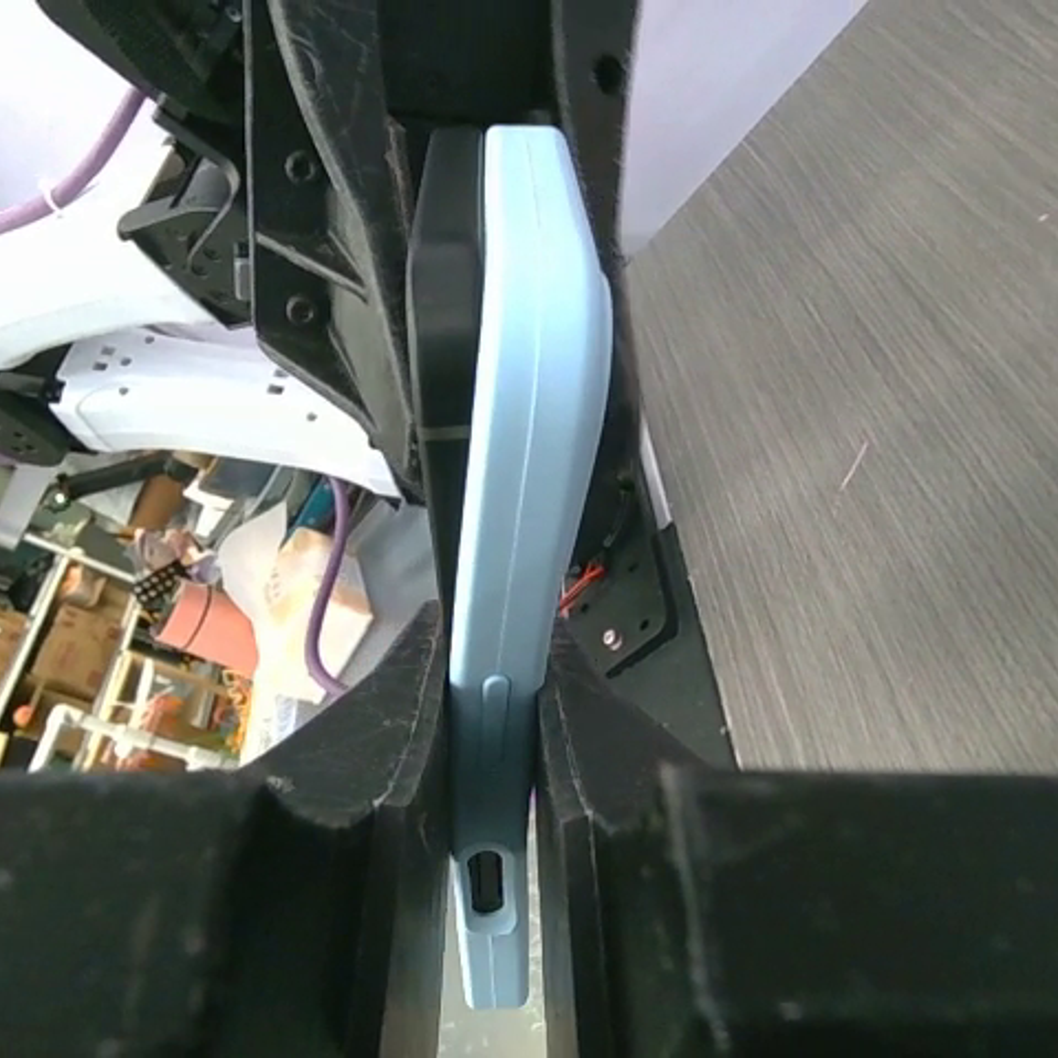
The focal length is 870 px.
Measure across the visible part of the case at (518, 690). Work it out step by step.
True span ≈ 12.4 cm
Opposite edges: (500, 1005), (552, 129)
Span in pixels = sqrt((552 - 500)^2 + (1005 - 129)^2) = 878 px
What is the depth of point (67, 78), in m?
0.603
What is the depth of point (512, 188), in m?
0.093
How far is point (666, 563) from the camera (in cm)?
46.1
